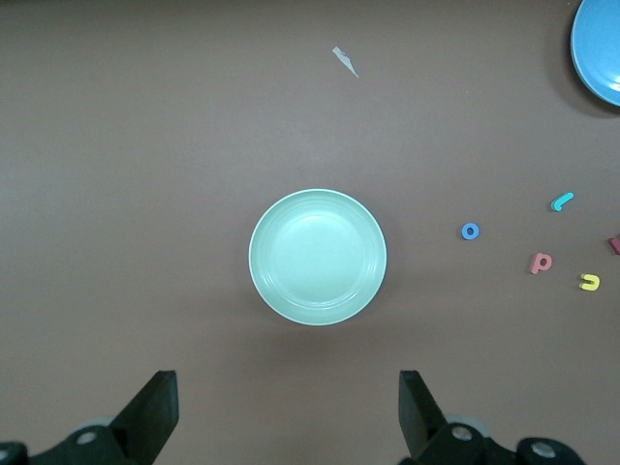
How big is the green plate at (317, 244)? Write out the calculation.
Physical size ≈ 19.6 cm
Opposite edges: (249, 257), (386, 257)
Size in the image = 386 - 249 = 137 px
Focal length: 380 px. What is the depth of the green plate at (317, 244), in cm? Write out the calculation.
Depth = focal length · physical size / size in the image = 380 · 19.6 / 137 = 54.4 cm
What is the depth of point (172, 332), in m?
0.58
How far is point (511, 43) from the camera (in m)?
0.53
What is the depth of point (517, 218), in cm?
55.5
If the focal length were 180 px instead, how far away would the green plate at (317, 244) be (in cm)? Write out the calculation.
Depth = focal length · physical size / size in the image = 180 · 19.6 / 137 = 25.8 cm
